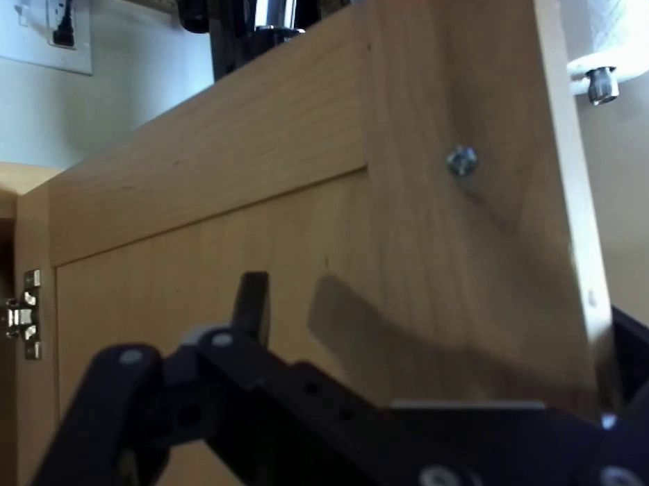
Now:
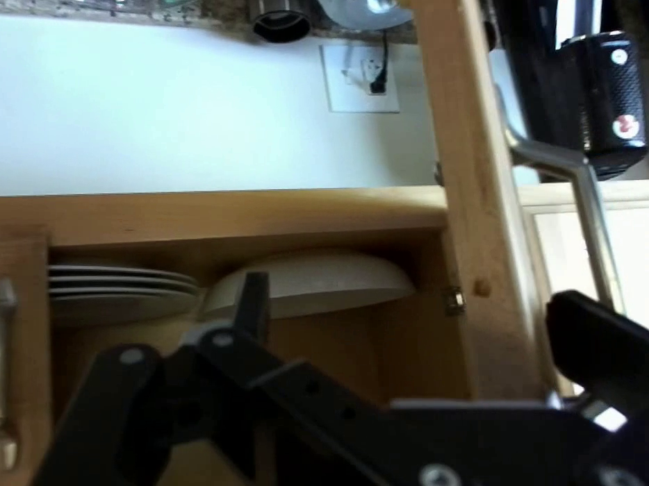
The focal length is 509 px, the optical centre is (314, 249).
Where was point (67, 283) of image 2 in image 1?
out of view
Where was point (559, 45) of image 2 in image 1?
[252, 33]
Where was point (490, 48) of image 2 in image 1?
[212, 26]
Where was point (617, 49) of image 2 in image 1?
hidden
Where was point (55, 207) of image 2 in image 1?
out of view
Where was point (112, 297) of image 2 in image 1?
out of view
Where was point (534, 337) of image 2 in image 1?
moved
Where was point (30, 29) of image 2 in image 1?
out of view
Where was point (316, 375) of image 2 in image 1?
on the gripper
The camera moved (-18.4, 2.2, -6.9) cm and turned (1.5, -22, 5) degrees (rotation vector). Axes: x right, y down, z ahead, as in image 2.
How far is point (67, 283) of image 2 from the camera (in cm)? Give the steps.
Same point in image 1: out of view, so can't triangulate
Estimated depth ≈ 39.1 cm
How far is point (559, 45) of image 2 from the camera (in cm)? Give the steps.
Same point in image 1: (252, 33)
Lens distortion: small
Corrected for the turn = (252, 33) rotated by (-1.5, 22, -5) degrees = (432, 42)
Shift in x = 432 − 559 = -127 px
Pixels from centre = 432 − 314 = 118 px
Depth = (focal length × move right − pixels from centre × move ahead) ÷ shift = (509 × (-18.4) − 118 × (-6.9)) ÷ (-127) = (-9365.6 − (-814.2)) ÷ (-127) = -8551.4 ÷ (-127) = 67.3 cm
